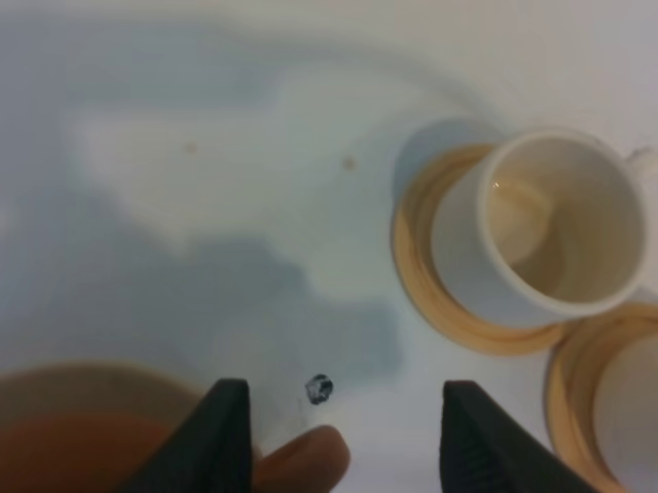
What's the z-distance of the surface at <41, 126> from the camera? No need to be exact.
19 cm
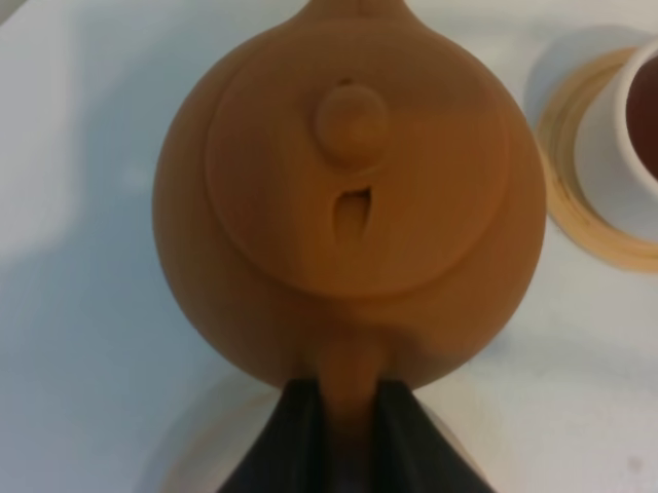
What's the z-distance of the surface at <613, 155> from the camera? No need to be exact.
17 cm
